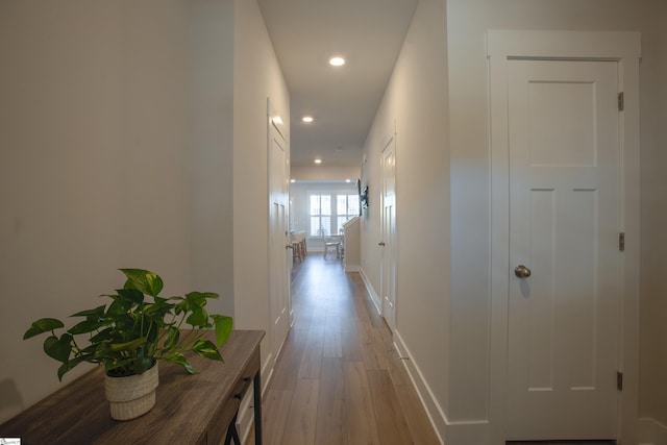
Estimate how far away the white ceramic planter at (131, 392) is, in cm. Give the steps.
Edges: (157, 363), (113, 419)
Physical size ≈ 15.9 cm
Size in pixels = sqrt((157 - 113)^2 + (419 - 363)^2) = 71 px
Focal length ≈ 290 px
Distance from the camera = focal length * physical size / size in pixels = 290 * 15.9 / 71 = 64.9 cm
